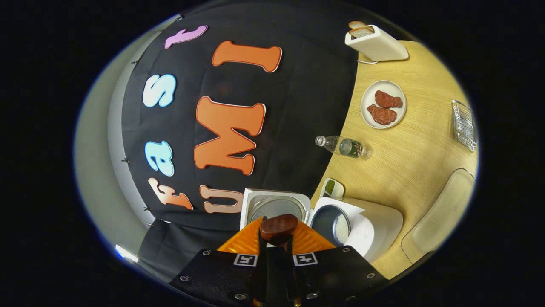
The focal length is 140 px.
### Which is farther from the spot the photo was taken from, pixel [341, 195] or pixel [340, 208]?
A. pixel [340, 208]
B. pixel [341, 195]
B.

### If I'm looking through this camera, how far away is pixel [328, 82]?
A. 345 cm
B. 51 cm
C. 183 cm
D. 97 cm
B.

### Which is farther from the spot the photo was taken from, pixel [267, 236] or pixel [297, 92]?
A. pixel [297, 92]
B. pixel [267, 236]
A.

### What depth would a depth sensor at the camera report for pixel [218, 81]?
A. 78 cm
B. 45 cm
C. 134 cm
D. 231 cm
B.

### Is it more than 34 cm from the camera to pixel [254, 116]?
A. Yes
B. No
A.

